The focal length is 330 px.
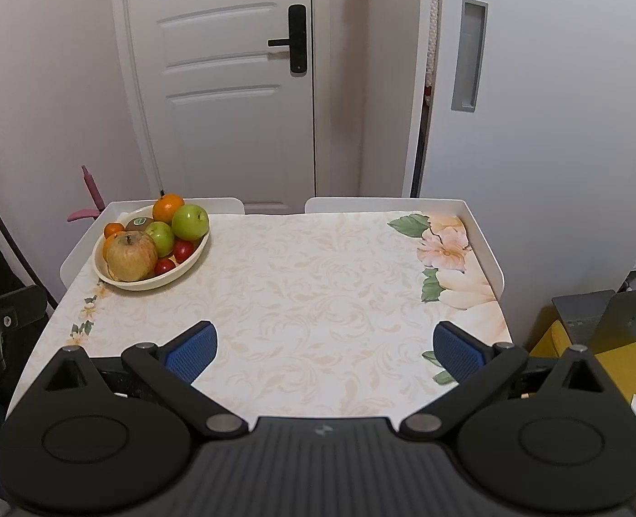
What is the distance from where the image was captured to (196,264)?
479 mm

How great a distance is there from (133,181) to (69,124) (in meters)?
0.491

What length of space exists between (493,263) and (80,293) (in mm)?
599

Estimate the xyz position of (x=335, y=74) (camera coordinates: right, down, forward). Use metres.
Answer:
(0.067, -0.695, 1.152)

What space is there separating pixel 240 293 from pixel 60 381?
373 millimetres

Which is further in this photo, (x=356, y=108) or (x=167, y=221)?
(x=356, y=108)

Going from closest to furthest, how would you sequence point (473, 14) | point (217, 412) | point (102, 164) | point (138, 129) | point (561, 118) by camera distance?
1. point (217, 412)
2. point (473, 14)
3. point (561, 118)
4. point (102, 164)
5. point (138, 129)

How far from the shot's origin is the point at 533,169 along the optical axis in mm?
566

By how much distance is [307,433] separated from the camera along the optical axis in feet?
0.181

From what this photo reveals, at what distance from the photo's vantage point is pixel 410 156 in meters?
0.565

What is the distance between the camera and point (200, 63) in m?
1.117

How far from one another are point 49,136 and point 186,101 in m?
0.611

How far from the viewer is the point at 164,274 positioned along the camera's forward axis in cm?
41.4

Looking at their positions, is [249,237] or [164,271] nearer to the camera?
[164,271]

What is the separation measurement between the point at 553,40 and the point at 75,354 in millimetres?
697

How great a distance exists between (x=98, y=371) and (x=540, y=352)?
1020mm

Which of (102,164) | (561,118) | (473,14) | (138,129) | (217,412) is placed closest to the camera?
(217,412)

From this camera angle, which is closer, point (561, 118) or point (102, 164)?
point (561, 118)

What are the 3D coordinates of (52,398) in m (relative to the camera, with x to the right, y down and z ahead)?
(-0.058, 0.031, 0.052)

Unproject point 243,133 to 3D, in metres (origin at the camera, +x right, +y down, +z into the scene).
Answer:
(-0.311, -0.518, 1.326)

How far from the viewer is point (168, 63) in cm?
110.6

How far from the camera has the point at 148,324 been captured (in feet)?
1.292

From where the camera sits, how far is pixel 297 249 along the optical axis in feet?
1.648
